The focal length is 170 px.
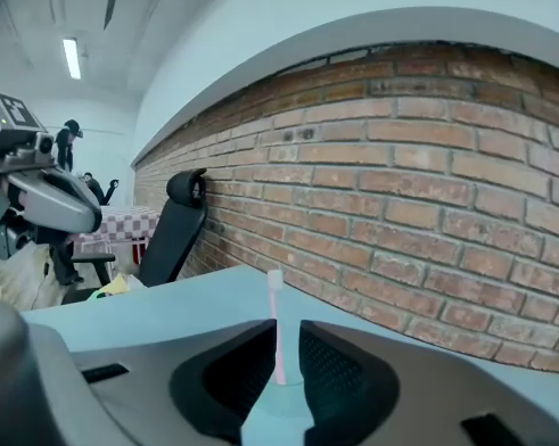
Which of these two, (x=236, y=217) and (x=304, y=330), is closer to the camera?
(x=304, y=330)

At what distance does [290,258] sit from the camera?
0.48 m

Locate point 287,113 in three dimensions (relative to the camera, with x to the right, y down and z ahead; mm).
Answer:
(21, -339, 482)

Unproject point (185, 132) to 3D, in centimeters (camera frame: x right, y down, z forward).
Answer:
(-64.1, -61.3, 102.5)

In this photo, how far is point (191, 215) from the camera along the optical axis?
2.086 feet

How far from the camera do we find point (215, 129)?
0.75 m

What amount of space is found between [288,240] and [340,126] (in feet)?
1.09

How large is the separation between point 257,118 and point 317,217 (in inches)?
16.63

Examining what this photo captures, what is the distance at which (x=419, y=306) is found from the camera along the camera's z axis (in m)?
0.27

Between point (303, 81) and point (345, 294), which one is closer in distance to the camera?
point (345, 294)

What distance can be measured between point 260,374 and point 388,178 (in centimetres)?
38.5

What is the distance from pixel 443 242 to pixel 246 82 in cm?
75.0

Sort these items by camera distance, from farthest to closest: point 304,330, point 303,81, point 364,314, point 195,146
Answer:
point 195,146 > point 303,81 > point 364,314 > point 304,330

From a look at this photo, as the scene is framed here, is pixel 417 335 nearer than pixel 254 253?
Yes

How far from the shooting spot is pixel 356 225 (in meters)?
0.36

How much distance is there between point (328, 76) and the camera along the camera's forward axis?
1.266ft

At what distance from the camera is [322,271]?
41.9 centimetres

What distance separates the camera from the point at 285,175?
0.49 meters

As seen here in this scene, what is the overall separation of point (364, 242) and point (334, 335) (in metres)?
0.32

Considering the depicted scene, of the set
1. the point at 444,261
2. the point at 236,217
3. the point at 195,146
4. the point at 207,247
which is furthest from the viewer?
the point at 195,146

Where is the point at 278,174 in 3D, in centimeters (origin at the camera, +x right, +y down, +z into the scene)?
(-0.4, -14.6, 50.9)

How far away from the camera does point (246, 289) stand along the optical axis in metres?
0.45

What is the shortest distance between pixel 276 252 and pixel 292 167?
25.4 centimetres
